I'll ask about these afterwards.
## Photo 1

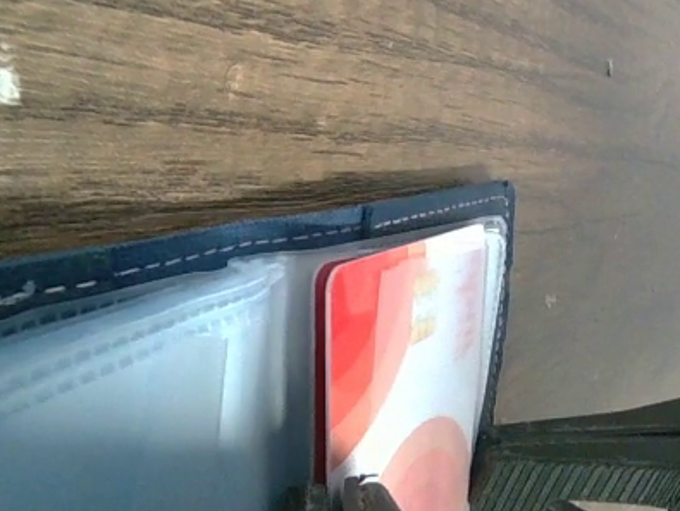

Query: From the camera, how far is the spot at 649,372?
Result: 11.9 inches from the camera.
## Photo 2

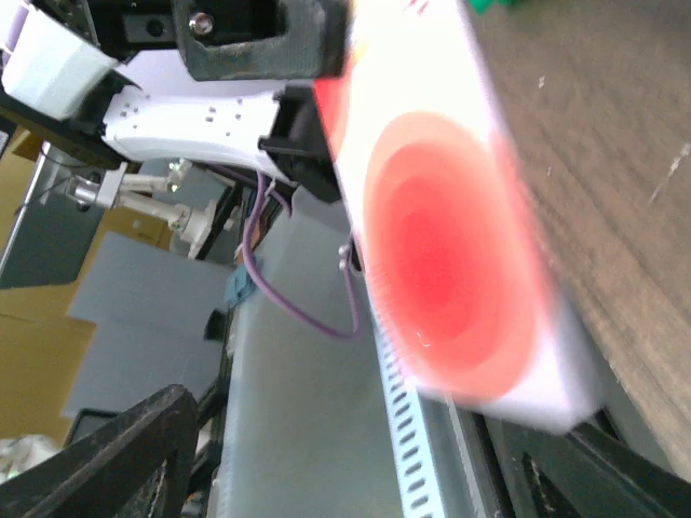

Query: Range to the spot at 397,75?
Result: 3.1 inches from the camera.
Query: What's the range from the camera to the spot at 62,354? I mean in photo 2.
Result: That's 113.0 inches.
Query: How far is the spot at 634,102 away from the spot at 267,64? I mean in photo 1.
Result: 7.2 inches
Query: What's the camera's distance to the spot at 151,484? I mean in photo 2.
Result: Close to 3.2 inches.
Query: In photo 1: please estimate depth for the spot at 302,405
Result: It's 3.5 inches away.
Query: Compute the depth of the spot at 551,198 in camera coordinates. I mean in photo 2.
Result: Roughly 11.1 inches from the viewpoint.
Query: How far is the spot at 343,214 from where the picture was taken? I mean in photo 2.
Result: About 22.0 inches from the camera.
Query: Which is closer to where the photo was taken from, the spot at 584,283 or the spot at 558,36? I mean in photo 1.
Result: The spot at 558,36.
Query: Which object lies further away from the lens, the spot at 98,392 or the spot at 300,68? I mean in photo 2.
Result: I think the spot at 98,392.
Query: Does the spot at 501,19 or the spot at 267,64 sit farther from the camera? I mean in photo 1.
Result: The more distant is the spot at 501,19.
